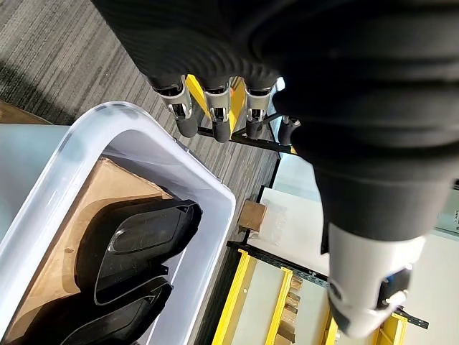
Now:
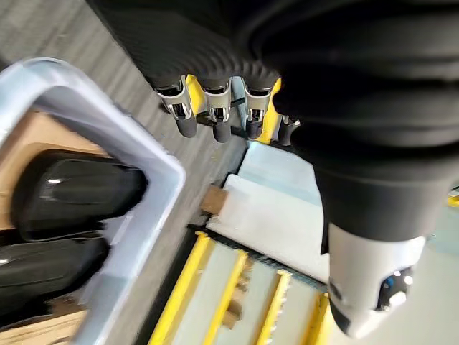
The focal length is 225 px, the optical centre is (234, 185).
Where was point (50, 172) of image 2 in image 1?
[117, 223]
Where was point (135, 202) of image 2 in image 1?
[192, 236]
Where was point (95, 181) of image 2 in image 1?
[155, 222]
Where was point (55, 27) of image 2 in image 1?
[99, 67]
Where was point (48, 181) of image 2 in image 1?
[115, 232]
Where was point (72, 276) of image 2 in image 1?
[136, 325]
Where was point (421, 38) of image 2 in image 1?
on the gripper
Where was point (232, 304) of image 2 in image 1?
[283, 326]
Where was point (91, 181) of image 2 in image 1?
[152, 223]
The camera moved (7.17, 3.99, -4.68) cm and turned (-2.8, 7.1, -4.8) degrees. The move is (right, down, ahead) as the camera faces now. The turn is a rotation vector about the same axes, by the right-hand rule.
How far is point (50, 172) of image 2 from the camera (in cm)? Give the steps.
In image 1: (117, 223)
Lens distortion: small
Without the rotation = (117, 223) rotated by (2.8, -7.1, 4.8) degrees = (77, 202)
Parallax in y = 202 - 172 = 30 px
Pixels from centre = 202 - 185 = 17 px
Depth = (focal length * move down - pixels from centre * move ahead) / parallax = (225 * 3.99 - 17 * (-4.68)) / 30 = (897.75 - (-79.56)) / 30 = 977.31 / 30 = 32.6 cm
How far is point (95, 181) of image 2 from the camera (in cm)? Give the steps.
In image 1: (155, 222)
Lens distortion: small
Without the rotation = (155, 222) rotated by (2.8, -7.1, 4.8) degrees = (120, 204)
Parallax in x = 120 - 95 = 25 px
Pixels from centre = 120 - 234 = -114 px
Depth = (focal length * move right - pixels from centre * move ahead) / parallax = (225 * 7.17 - (-114) * (-4.68)) / 25 = (1613.25 - 533.52) / 25 = 1079.73 / 25 = 43.2 cm
